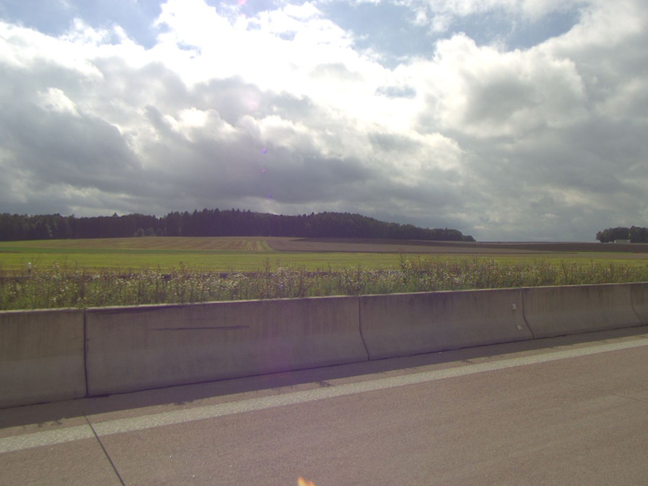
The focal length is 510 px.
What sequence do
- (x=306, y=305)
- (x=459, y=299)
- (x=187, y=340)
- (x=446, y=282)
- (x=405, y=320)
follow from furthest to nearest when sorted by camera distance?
(x=446, y=282) > (x=459, y=299) > (x=405, y=320) > (x=306, y=305) > (x=187, y=340)

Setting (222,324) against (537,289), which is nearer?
(222,324)

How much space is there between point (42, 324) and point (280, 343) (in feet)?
8.72

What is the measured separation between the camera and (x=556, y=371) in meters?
6.35

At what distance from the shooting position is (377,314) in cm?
710

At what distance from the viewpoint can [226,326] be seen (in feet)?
18.8

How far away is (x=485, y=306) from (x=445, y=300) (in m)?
0.95

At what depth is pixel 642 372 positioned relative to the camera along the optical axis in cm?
639

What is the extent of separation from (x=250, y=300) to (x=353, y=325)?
1.60 metres

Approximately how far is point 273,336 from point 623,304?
812 centimetres

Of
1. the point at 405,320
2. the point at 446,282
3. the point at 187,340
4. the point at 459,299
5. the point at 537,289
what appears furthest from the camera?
the point at 537,289

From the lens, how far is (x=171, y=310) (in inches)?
213

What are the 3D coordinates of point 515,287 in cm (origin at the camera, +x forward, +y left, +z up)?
(890, -321, -72)

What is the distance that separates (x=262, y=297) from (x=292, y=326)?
53cm

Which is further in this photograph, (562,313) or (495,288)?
(562,313)

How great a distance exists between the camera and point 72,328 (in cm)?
477

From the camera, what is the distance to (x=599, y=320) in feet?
32.9

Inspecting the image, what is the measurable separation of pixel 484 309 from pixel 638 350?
81.9 inches

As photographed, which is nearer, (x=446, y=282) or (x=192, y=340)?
(x=192, y=340)

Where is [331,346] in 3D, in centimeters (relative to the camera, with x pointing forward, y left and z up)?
(649, -8, -126)

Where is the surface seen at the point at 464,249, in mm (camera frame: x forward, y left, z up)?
(9845, -2615, -114)

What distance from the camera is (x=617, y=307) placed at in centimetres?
1063

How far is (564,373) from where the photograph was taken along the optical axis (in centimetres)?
613
